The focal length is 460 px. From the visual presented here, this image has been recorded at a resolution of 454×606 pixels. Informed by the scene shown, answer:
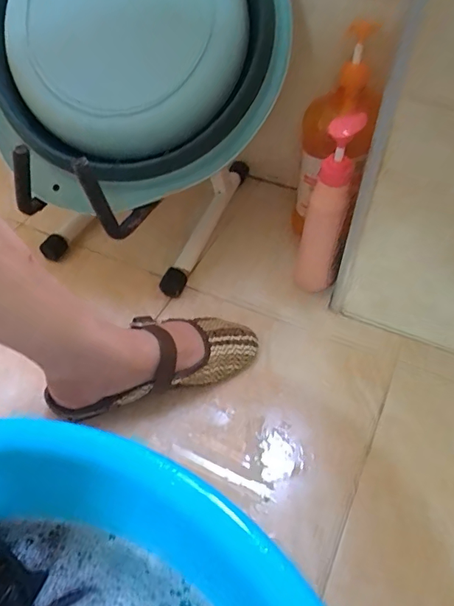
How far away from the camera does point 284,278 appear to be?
2.076 feet

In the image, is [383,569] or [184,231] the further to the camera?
[184,231]

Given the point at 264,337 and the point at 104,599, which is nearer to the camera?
the point at 104,599

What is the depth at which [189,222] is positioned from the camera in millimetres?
751

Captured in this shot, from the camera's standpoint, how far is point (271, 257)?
2.196 ft

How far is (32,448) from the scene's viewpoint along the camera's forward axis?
1.029 ft

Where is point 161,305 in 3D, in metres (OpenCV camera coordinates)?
(-0.090, 0.004, 0.628)

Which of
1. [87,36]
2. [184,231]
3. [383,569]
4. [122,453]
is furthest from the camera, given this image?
[184,231]

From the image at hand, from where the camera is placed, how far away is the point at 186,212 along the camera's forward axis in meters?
0.74

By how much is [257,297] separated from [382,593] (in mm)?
356

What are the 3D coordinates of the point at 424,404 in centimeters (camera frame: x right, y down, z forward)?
(22.3, 11.4, 51.5)

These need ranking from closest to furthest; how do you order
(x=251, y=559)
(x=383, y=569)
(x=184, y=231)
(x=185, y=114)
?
(x=251, y=559)
(x=383, y=569)
(x=185, y=114)
(x=184, y=231)

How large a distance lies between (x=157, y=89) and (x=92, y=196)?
197 millimetres

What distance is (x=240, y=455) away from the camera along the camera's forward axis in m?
0.48

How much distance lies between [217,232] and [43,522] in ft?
1.67

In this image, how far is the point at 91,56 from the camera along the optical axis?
2.046 ft

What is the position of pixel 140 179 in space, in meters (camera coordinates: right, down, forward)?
(-0.100, -0.143, 0.529)

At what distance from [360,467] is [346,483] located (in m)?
0.02

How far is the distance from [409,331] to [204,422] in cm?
28.0

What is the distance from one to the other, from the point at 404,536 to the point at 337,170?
0.38 metres

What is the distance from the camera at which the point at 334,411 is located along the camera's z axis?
0.51m

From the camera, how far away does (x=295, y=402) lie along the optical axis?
52.0cm
